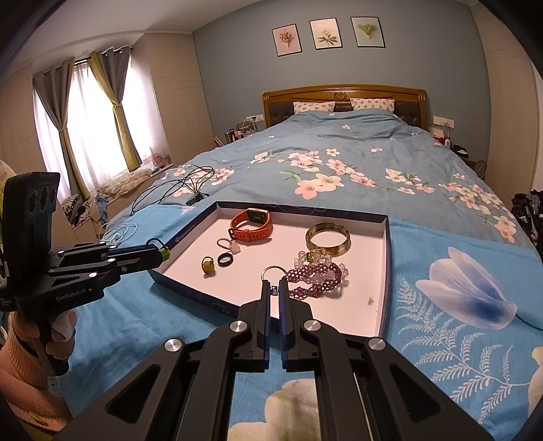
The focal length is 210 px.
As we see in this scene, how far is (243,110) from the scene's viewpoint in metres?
2.33

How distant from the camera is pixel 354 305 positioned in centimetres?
19.2

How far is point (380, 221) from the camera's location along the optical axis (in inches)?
10.38

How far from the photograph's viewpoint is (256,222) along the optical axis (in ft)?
1.14

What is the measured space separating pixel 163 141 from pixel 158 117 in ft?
1.08

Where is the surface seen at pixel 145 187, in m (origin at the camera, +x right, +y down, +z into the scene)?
(-1.411, -0.525, 1.962)

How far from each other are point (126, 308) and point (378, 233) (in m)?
0.37

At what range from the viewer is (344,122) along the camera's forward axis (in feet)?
4.93

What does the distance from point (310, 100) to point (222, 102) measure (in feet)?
4.18

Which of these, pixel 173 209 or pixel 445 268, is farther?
pixel 173 209

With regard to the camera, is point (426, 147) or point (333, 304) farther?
point (426, 147)

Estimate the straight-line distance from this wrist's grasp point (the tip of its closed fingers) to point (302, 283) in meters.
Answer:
0.11

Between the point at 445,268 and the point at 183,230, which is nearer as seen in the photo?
the point at 445,268

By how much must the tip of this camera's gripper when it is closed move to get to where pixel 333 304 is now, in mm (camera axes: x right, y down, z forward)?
(61, 35, 70)

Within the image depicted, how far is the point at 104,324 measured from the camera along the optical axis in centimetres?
20.3

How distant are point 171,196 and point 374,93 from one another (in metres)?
1.99

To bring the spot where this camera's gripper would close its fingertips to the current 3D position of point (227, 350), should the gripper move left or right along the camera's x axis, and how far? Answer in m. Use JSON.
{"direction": "left", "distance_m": 0.017}

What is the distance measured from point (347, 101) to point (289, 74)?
73.6 centimetres

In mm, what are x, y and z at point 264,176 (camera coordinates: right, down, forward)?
(-24, -181, 630)

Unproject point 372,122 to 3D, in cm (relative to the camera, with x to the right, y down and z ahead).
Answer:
(82.4, -92.5, 139.2)

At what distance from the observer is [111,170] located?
183.6 centimetres

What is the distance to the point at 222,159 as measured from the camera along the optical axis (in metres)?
1.14

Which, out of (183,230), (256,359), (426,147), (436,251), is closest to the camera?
(256,359)

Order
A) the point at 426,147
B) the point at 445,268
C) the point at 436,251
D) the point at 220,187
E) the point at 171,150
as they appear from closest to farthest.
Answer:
the point at 445,268 → the point at 436,251 → the point at 220,187 → the point at 426,147 → the point at 171,150

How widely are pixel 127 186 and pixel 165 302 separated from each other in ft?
7.07

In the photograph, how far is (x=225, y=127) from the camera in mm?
2587

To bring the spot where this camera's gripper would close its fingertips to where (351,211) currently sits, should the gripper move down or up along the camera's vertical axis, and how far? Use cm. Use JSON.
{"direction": "up", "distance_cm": 6.9}
